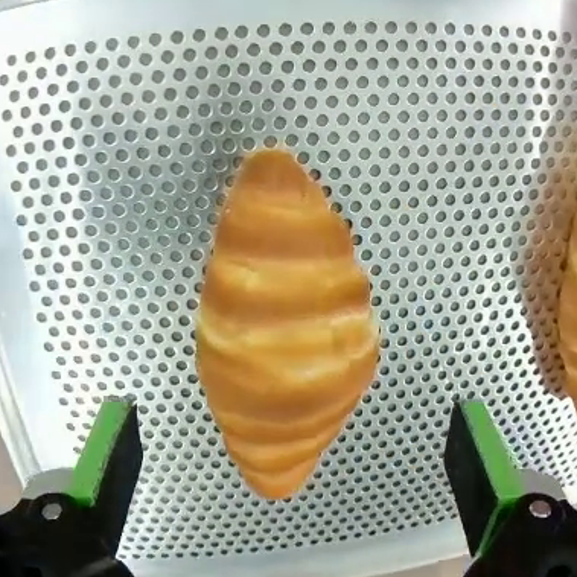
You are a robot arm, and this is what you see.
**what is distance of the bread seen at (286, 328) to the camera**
7.2 inches

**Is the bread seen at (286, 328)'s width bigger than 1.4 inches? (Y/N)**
Y

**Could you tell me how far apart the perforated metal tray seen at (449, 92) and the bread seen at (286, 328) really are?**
4.4 inches

